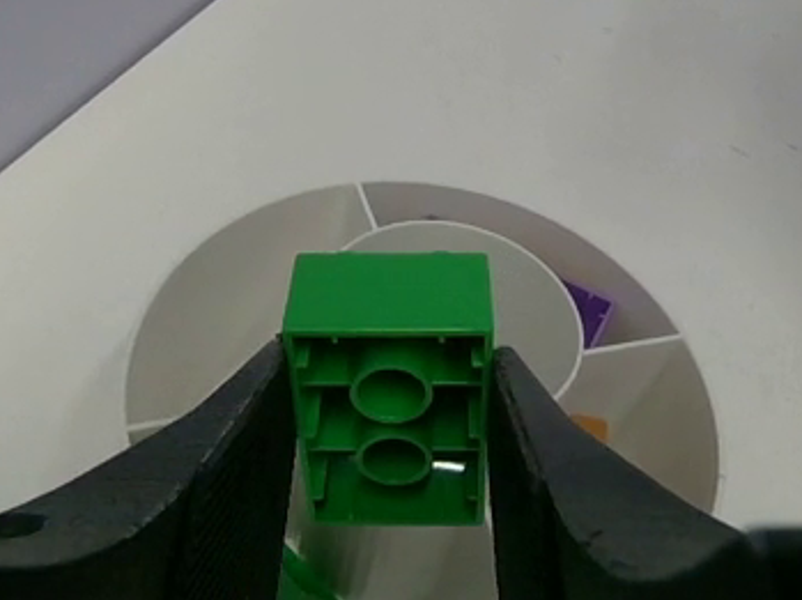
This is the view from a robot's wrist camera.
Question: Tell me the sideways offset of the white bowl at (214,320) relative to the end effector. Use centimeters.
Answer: Left by 5.7 cm

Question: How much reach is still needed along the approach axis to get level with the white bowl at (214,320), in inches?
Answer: 2.8 in

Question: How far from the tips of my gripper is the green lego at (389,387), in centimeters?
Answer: 0.5 cm

